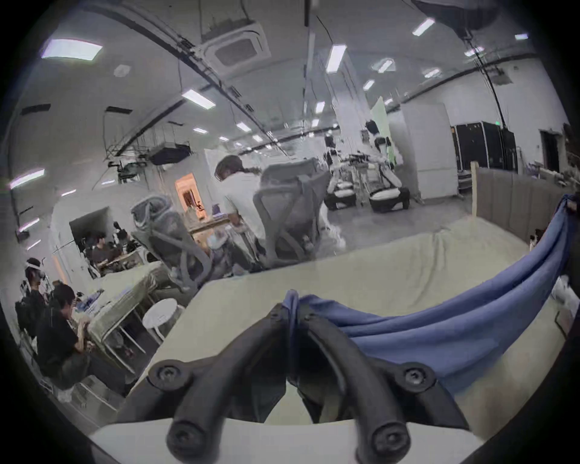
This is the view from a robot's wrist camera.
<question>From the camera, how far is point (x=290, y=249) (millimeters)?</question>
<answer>1068 mm.</answer>
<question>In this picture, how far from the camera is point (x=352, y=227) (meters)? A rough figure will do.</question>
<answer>2.47 m.</answer>
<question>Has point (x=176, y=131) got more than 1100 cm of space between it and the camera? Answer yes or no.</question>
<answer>No.</answer>
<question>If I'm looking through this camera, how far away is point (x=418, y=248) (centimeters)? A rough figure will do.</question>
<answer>74 cm.</answer>
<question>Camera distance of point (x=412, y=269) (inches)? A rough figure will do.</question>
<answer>25 in.</answer>
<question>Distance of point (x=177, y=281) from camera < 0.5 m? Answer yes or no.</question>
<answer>No.</answer>
